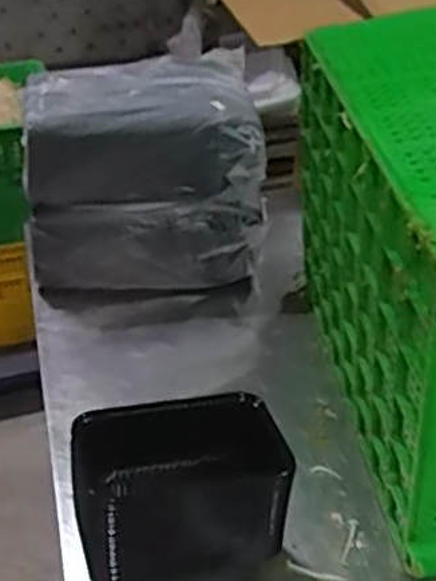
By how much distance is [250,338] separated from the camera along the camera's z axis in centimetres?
115.8

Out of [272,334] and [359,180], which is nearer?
[359,180]

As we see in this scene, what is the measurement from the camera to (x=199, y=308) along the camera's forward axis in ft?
3.928

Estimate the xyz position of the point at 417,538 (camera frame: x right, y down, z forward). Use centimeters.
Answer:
(19.0, 23.5, 77.0)

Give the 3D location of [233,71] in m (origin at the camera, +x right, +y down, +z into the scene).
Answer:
(0.021, -0.319, 1.270)

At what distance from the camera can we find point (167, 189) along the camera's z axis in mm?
1156

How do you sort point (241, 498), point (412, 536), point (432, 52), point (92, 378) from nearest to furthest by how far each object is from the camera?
point (241, 498), point (412, 536), point (432, 52), point (92, 378)

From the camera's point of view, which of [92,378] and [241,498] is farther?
[92,378]

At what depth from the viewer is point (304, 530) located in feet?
2.765

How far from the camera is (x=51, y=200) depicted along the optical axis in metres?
1.144

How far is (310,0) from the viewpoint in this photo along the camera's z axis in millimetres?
1595

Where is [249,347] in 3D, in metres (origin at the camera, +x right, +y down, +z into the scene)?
(0.043, 0.079, 1.145)

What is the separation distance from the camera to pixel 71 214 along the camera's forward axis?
115.4cm

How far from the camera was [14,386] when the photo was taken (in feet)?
6.874

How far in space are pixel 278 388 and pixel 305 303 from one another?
141mm

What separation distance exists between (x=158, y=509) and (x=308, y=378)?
429 millimetres

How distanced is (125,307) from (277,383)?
253 mm

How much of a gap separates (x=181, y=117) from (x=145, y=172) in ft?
0.278

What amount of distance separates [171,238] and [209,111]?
0.173 meters

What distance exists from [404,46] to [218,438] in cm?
48.6

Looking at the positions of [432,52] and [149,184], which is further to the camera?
[149,184]

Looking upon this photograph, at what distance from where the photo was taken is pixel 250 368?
3.693ft

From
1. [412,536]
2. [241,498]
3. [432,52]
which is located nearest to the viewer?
[241,498]
